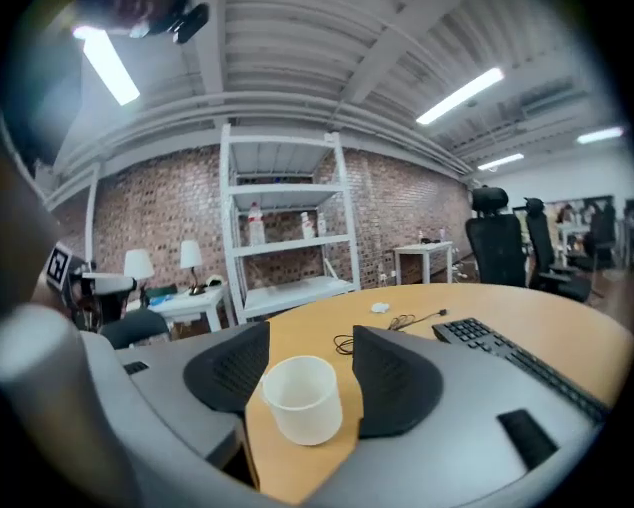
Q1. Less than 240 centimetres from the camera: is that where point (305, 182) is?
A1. Yes.

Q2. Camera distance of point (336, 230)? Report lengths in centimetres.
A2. 181.2 centimetres.

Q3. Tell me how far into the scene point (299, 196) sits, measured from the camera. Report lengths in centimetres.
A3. 119.6 centimetres.

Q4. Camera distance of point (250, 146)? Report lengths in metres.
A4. 0.973 metres.

